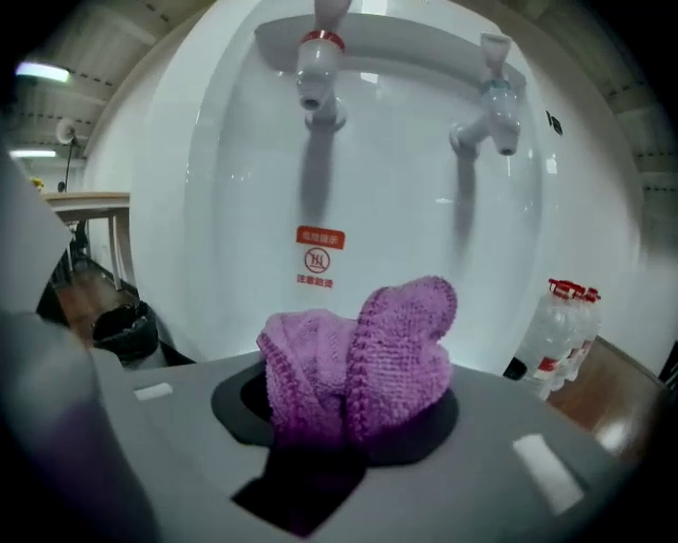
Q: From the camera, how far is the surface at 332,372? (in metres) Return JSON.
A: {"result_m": 0.06}
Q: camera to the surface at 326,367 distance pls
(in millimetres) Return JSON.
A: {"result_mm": 58}
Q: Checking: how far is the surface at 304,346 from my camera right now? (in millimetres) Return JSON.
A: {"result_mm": 63}
